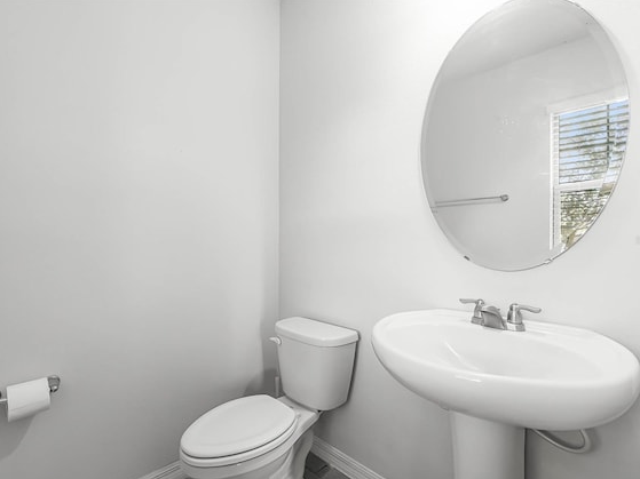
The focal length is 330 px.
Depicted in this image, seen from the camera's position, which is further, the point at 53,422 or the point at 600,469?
the point at 53,422

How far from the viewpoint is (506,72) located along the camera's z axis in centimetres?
109

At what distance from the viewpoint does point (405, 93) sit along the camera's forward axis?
4.30ft

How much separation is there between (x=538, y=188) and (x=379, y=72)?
0.78 meters

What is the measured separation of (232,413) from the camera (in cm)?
130

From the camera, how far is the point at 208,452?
1059 mm

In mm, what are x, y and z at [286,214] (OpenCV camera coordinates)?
(-186, -139, 1822)

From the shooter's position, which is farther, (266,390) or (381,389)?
(266,390)

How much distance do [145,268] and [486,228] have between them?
1.33 metres

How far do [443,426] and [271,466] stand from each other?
0.63m

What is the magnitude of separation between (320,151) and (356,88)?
1.08ft

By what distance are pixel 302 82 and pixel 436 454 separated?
177 centimetres

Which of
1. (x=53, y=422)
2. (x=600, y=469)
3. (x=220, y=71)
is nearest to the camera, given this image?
(x=600, y=469)

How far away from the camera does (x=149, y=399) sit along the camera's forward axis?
1.39 metres

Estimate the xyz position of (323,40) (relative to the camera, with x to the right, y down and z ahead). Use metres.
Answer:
(0.02, -0.98, 1.63)

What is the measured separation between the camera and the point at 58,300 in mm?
1166

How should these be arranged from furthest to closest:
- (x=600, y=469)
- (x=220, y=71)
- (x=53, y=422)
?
(x=220, y=71) > (x=53, y=422) > (x=600, y=469)

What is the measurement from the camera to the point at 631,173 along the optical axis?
87cm

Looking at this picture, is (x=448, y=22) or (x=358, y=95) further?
(x=358, y=95)

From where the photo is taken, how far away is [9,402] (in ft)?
3.28

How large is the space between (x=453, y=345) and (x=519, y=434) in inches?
10.8

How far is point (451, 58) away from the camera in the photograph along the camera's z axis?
118 cm

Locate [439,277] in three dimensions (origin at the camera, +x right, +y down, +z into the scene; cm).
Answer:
(43, 14, 121)
